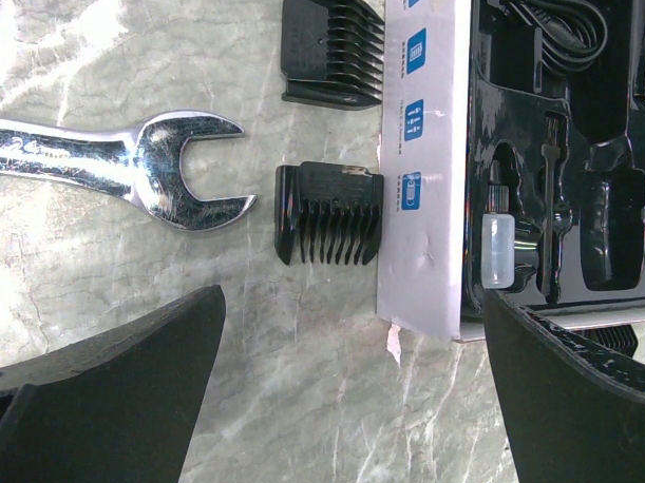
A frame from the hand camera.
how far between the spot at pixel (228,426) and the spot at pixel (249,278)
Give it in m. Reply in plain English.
Somewhere around 0.064 meters.
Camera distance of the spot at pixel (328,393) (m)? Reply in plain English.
Close to 0.216 meters.
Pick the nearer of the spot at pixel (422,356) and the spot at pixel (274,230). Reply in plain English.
I'd say the spot at pixel (274,230).
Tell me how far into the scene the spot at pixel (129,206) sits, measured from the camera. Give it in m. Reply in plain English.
Roughly 0.183 meters.
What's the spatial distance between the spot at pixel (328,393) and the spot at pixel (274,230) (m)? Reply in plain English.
Roughly 0.082 meters.
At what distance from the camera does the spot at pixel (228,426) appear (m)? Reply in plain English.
Estimated at 0.200 meters.
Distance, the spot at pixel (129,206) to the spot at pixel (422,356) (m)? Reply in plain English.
About 0.155 meters, straight-line.
